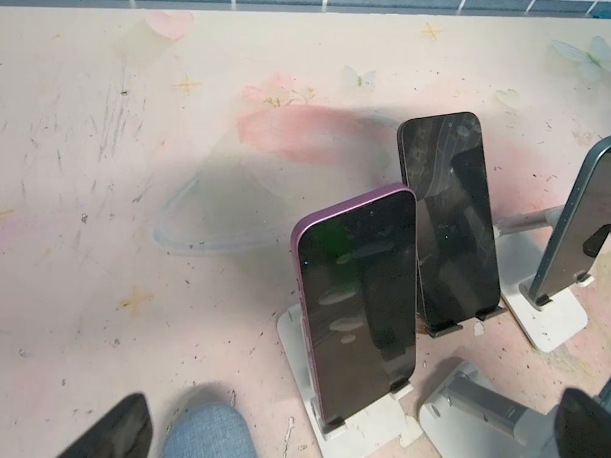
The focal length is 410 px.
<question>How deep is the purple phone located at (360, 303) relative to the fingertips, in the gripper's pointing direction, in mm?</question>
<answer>About 114 millimetres</answer>
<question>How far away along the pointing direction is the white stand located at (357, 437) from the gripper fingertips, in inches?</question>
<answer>About 5.0 inches</answer>
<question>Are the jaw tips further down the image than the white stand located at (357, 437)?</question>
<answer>No</answer>
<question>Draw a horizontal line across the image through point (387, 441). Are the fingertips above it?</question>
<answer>Yes</answer>
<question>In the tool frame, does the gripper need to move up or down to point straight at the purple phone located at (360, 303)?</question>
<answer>Down</answer>
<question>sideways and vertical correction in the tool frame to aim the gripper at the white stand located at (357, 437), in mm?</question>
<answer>Right by 9 millimetres and down by 210 millimetres</answer>
